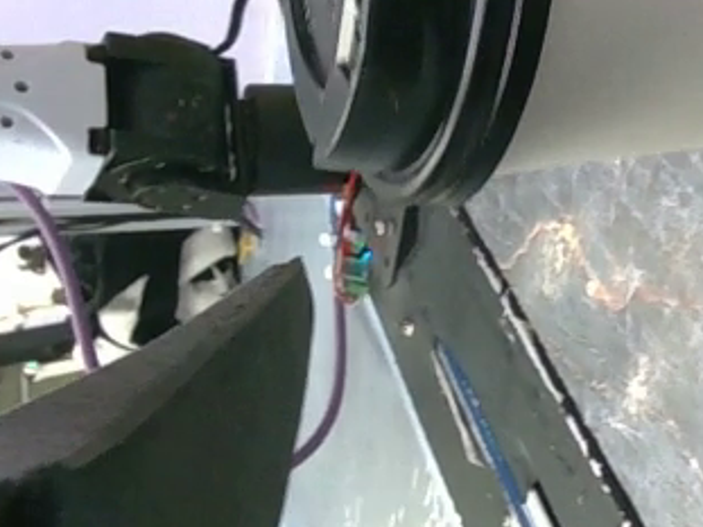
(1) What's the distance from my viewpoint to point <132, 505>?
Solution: 0.087 metres from the camera.
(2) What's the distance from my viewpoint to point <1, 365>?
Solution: 1.515 metres from the camera.
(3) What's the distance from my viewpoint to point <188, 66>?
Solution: 0.518 metres from the camera.
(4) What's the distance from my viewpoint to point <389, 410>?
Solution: 0.548 metres from the camera.
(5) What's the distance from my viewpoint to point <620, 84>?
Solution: 0.137 metres from the camera.
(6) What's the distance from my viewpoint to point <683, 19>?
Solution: 0.133 metres from the camera.
